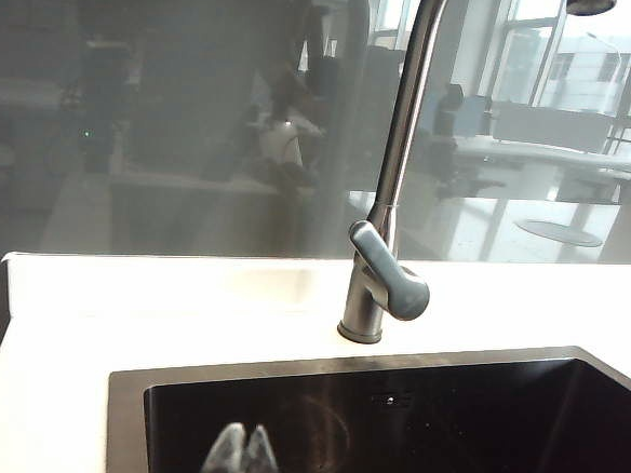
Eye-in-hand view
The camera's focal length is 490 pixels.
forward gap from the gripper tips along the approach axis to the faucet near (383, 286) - 30.1 centimetres
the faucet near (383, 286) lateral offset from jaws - 8.5 centimetres to the right
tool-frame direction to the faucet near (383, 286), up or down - down
